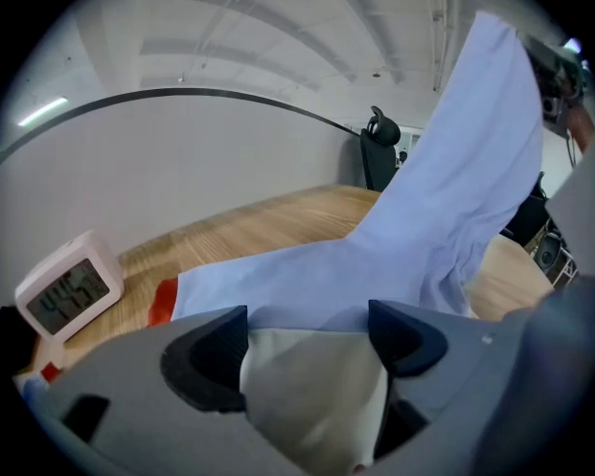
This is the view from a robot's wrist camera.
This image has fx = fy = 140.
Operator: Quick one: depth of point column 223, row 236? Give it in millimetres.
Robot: 207 mm or so.
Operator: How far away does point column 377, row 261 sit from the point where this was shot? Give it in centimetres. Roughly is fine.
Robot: Looks like 15 cm.
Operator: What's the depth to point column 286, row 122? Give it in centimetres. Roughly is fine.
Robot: 32 cm, roughly.
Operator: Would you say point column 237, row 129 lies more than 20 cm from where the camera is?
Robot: Yes
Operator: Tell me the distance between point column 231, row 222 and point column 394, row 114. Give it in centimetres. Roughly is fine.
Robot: About 588 cm apart.
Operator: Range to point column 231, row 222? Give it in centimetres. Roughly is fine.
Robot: Looks like 24 cm.
